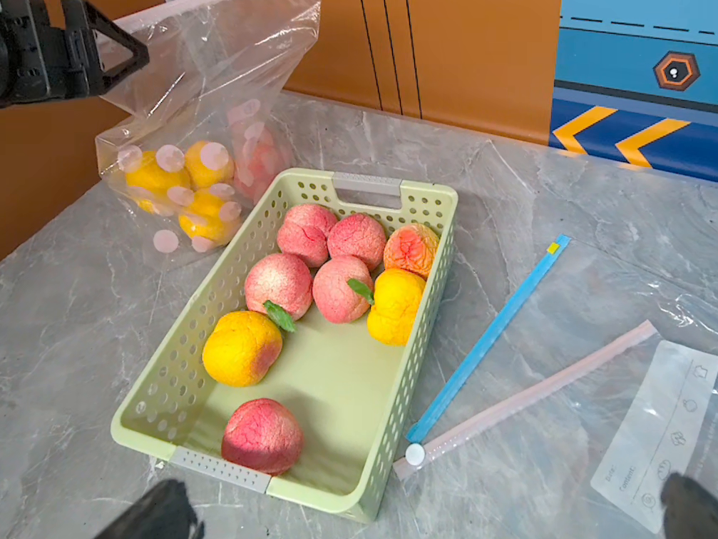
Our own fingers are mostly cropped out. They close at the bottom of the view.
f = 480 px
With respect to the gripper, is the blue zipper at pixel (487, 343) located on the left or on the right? Right.
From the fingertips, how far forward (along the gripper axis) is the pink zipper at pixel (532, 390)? 26 centimeters.
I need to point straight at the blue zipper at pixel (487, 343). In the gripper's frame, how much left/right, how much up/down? Right 6 centimeters, down 21 centimeters.
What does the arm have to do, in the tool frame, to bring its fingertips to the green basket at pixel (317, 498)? Left 7 centimeters, down 20 centimeters, forward 14 centimeters.
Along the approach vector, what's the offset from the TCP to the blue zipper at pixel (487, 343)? 31 centimeters.
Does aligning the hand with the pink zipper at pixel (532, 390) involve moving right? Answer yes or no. Yes.
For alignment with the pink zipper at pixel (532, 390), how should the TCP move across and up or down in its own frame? Right 9 centimeters, down 22 centimeters.
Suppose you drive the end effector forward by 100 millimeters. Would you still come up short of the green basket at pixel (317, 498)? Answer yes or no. Yes.
